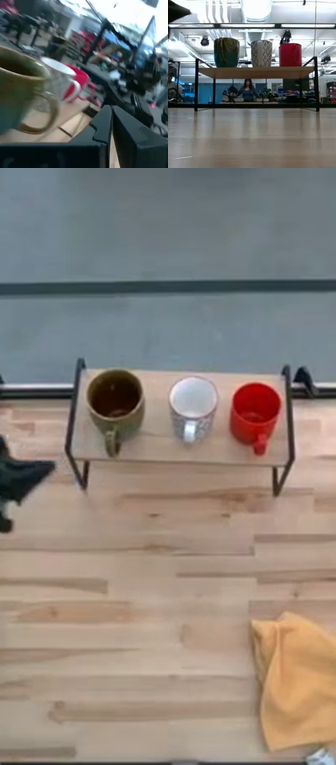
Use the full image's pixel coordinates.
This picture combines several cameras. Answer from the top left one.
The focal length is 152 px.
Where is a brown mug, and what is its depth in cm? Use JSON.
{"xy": [2, 88], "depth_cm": 17.5}
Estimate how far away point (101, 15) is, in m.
3.268
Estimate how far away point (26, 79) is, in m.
0.182
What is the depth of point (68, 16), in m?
3.360
